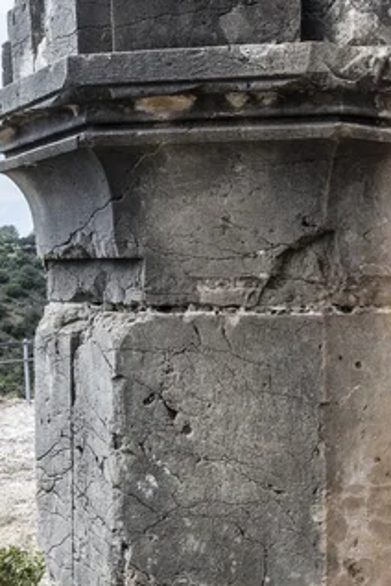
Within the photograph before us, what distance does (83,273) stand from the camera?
302 centimetres

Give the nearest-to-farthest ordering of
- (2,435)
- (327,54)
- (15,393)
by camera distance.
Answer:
(327,54) < (2,435) < (15,393)

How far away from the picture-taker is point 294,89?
2.49m

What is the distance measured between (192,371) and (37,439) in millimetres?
878

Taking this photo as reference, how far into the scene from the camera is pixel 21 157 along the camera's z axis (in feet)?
9.90

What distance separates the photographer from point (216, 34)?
2600 mm

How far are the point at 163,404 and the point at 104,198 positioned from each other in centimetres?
67

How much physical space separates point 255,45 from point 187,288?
0.75 meters

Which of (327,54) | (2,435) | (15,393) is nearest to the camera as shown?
(327,54)

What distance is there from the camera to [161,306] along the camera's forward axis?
2714mm

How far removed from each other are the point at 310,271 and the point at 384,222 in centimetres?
29

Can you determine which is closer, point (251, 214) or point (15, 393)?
point (251, 214)

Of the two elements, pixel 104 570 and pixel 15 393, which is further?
pixel 15 393

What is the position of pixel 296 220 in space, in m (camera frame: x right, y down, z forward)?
(0.30, -0.22, 2.64)

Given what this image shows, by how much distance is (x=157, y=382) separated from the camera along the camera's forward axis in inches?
106

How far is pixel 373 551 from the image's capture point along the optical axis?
9.11 ft

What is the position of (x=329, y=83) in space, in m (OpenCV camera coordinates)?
(0.38, -0.59, 2.48)

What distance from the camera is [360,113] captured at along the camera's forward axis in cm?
254

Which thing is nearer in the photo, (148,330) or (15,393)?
(148,330)

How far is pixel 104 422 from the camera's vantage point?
110 inches

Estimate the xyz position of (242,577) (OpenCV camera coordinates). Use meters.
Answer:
(0.14, 0.87, 2.69)

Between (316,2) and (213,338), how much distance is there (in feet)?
3.53

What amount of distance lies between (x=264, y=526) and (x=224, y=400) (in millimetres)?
399
